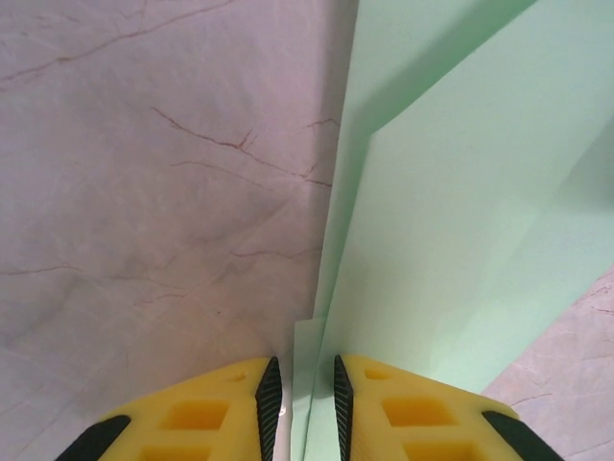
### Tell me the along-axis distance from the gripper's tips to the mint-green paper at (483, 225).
0.017 meters

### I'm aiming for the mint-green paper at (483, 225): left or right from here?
Right

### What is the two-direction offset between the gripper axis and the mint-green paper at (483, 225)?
Right: 0.045 meters / up: 0.033 meters

